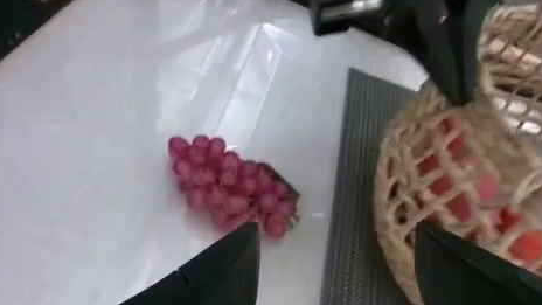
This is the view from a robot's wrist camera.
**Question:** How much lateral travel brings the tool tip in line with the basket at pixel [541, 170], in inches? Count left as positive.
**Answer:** -4.8

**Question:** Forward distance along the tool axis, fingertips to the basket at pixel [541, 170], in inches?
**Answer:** 4.3

